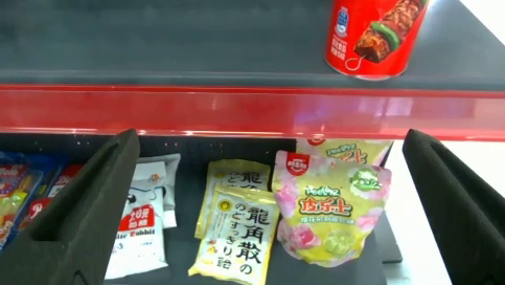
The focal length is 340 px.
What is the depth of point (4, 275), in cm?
6.9
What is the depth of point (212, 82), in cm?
26.1
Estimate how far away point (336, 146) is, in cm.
55.2
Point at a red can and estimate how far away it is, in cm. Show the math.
Position in the image: (380, 18)
Endpoints: (332, 15), (421, 23)
Apparent size = sqrt((421 - 332)^2 + (23 - 15)^2) = 89 px
Physical size: about 6.2 cm
Distance from the camera = focal length * physical size / apparent size = 340 * 6.2 / 89 = 23.7 cm
